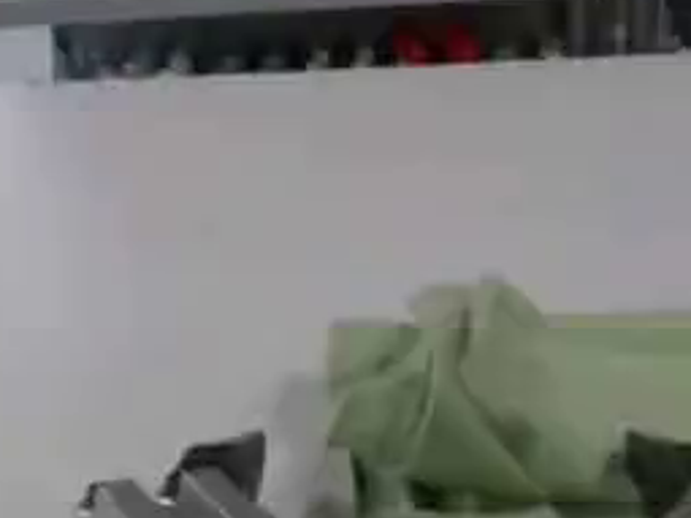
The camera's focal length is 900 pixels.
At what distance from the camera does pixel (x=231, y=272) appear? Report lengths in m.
Looks like 0.360 m.
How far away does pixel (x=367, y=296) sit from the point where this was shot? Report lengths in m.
0.335 m.
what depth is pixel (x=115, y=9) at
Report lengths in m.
Looks like 1.282 m.
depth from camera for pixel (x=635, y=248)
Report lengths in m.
The camera is 0.347 m from pixel (x=635, y=248).
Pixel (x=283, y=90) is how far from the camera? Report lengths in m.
Somewhere near 0.559 m.
